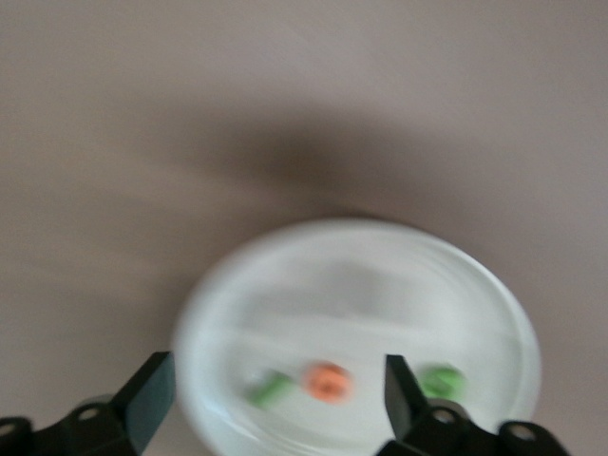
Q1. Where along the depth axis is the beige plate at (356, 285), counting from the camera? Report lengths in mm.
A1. approximately 210 mm

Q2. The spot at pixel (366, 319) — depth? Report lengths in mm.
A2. approximately 217 mm

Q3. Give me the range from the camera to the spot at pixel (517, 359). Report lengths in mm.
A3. approximately 203 mm

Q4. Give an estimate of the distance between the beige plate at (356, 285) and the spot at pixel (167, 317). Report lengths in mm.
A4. approximately 120 mm

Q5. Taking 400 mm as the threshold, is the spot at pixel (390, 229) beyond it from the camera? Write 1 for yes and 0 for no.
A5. 0

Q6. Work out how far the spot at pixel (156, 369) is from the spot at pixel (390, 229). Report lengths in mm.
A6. approximately 121 mm

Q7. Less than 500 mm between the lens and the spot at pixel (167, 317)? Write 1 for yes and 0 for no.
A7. 1

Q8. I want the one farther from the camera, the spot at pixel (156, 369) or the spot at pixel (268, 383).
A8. the spot at pixel (268, 383)

